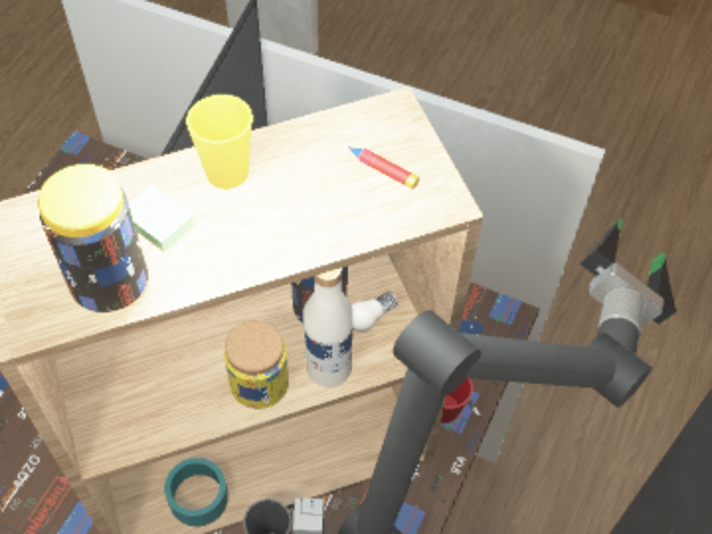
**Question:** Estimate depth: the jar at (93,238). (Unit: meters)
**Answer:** 0.85 m.

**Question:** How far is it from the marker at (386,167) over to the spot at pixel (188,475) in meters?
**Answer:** 0.70 m.

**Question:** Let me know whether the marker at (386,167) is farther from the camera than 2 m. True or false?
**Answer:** False.

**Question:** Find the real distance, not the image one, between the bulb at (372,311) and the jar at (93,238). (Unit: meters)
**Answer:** 0.51 m.

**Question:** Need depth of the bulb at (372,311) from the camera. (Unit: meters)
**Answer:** 1.29 m.

